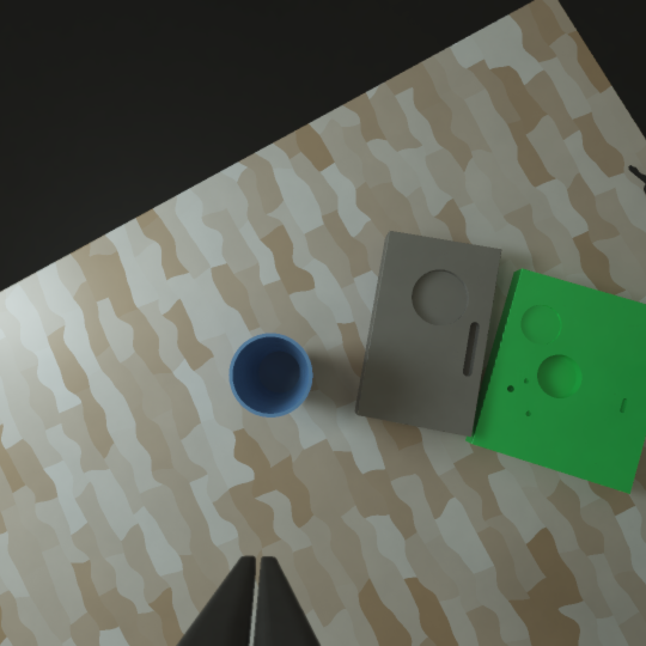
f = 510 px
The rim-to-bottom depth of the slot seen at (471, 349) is 1.0 centimeters.
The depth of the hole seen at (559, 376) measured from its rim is 1.1 centimeters.
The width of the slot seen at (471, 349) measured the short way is 0.9 centimeters.
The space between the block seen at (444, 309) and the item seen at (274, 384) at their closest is 5.5 centimeters.
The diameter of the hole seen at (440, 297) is 5.4 centimeters.
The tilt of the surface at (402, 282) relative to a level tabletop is 0 deg.
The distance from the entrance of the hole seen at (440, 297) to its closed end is 0.7 centimeters.
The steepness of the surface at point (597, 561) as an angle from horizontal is 0 deg.
